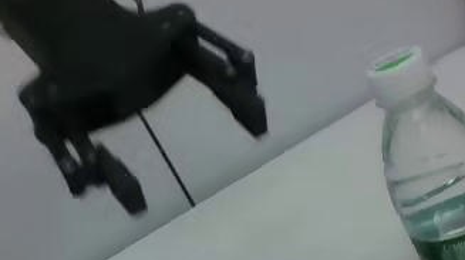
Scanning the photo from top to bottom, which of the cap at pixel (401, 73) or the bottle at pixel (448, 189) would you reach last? the bottle
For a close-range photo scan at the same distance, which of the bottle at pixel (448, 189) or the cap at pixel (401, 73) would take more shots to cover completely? the bottle
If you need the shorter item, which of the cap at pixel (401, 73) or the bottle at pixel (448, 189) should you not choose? the bottle
